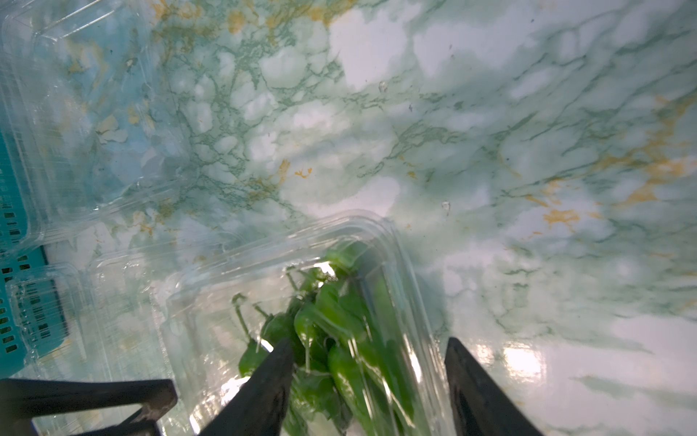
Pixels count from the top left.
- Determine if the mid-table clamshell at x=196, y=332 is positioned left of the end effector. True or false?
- true
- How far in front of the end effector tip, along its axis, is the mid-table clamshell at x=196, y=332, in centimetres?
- Around 8.4 cm forward.
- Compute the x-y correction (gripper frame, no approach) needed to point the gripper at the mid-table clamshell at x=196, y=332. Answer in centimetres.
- It's 14.5 cm left and 9.5 cm down in the gripper's frame.
